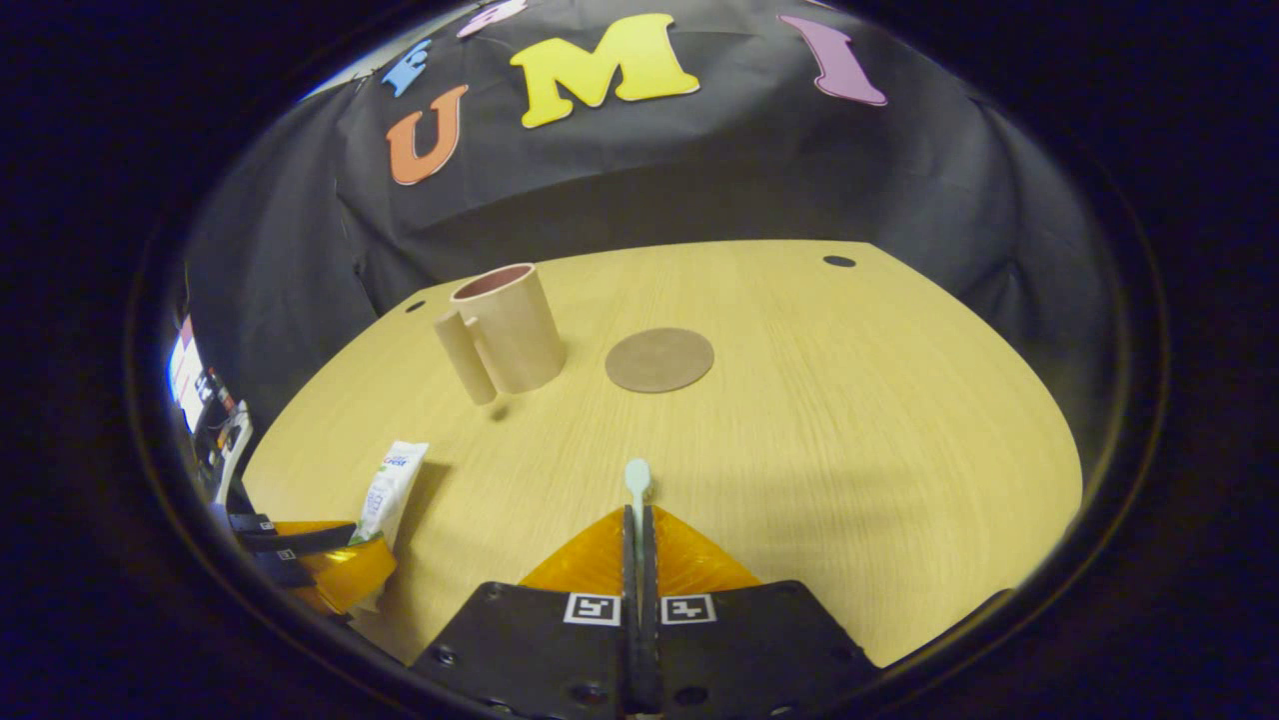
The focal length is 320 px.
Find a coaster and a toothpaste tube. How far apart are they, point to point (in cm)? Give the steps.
Coaster: at (659, 359), depth: about 26.4 cm
Toothpaste tube: at (392, 485), depth: about 14.0 cm
Difference across the image: about 19.3 cm
Depth difference = 26.4 - 14.0 = 12.4 cm
Total distance = sqrt(difference across the image^2 + depth difference^2) = sqrt(19.3^2 + 12.4^2) = 22.9 cm
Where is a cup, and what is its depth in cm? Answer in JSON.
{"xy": [505, 328], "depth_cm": 20.7}
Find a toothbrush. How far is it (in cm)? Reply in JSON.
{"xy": [637, 478], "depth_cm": 14.9}
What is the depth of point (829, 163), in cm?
36.1
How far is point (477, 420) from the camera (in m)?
0.234
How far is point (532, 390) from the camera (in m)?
0.254
